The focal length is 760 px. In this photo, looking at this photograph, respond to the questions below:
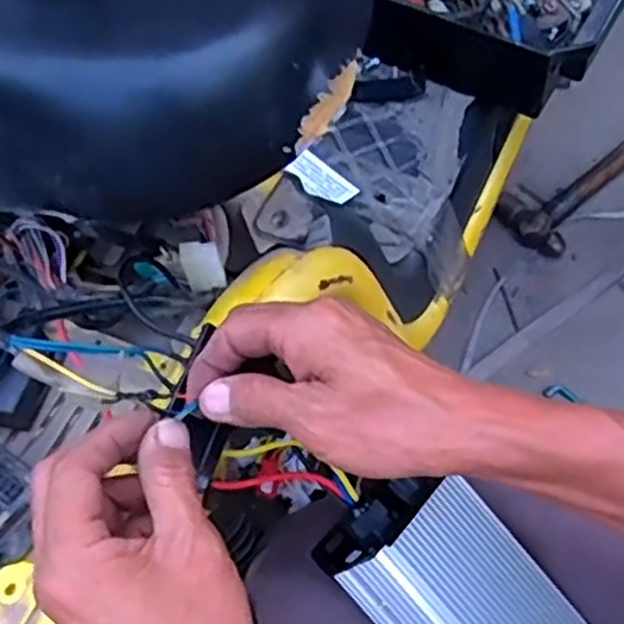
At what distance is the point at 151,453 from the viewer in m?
0.345

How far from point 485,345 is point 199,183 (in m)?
0.710

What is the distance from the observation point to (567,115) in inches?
43.82

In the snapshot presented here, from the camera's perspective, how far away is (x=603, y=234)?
1.036 m

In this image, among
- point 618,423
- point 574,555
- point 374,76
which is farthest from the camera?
point 374,76

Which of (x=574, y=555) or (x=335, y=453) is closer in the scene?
(x=335, y=453)

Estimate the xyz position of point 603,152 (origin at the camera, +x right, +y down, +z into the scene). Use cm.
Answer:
(43.0, -23.1, 111.2)

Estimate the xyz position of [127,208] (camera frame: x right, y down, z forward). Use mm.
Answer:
(-79, -44, 357)

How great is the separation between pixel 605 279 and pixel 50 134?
82.8 centimetres

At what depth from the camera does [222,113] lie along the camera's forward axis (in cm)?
34.7

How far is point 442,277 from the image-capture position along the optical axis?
730 millimetres

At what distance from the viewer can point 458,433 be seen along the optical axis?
0.321 m

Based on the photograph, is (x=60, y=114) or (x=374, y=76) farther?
(x=374, y=76)

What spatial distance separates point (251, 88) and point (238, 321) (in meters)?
0.102

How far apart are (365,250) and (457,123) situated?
209mm

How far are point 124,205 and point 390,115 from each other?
439 millimetres

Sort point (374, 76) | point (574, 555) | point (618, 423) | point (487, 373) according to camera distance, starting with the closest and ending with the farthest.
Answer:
point (618, 423) < point (574, 555) < point (374, 76) < point (487, 373)

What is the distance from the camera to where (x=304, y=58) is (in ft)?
1.182

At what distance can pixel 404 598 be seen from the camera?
0.426 meters

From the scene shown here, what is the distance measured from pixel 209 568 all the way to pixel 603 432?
18.1 cm

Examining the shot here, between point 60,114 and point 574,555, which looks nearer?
point 60,114

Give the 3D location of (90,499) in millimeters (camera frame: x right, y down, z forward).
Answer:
(-91, 80, 324)

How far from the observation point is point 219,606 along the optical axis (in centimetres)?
31.5
